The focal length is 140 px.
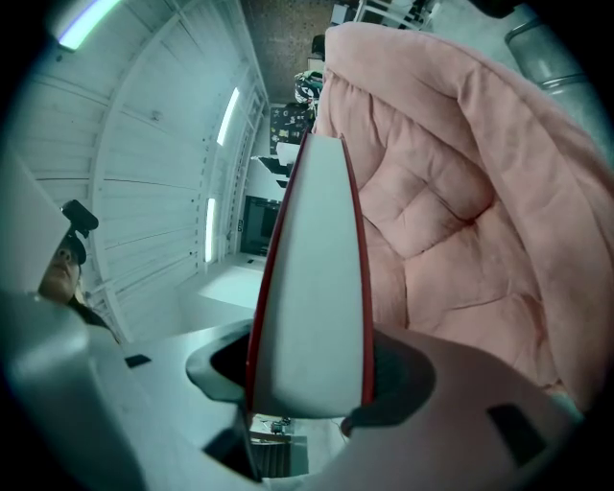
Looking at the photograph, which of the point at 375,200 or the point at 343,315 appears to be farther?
the point at 375,200

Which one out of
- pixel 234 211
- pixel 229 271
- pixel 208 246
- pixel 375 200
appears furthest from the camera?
pixel 234 211

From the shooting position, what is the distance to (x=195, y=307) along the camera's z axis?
2.140 m

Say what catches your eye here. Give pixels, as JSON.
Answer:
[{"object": "cushion", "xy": [461, 222]}]

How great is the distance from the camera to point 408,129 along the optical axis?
0.227 metres

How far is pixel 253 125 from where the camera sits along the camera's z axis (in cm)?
317.8

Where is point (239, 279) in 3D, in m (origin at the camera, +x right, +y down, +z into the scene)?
(-1.485, 0.673, 2.932)

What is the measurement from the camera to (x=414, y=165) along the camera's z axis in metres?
0.273

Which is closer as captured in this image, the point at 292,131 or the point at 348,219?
the point at 348,219

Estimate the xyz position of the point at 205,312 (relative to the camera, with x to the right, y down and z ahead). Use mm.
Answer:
(-1830, 1142, 2159)

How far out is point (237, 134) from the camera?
9.050ft

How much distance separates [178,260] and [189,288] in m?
0.540

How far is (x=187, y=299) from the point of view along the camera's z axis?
2111mm

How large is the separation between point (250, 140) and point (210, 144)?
1.604 metres

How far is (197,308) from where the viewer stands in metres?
2.145

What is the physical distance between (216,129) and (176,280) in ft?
9.763

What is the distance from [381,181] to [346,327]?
0.445m

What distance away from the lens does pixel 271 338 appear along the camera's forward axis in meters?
0.064
